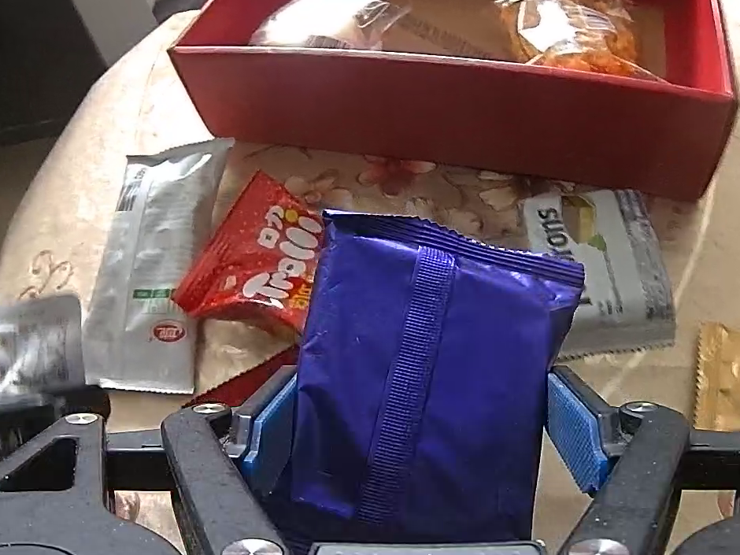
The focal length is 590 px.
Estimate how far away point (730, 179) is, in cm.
27.2
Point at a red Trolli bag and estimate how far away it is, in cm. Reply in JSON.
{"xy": [257, 264], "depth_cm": 25.5}
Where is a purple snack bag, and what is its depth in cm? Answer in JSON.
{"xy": [431, 358], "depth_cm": 12.5}
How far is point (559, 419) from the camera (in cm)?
11.6
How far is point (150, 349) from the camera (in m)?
0.24
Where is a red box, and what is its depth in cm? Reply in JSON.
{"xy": [453, 106], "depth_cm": 25.9}
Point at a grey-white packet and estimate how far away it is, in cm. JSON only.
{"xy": [619, 264], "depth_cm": 23.5}
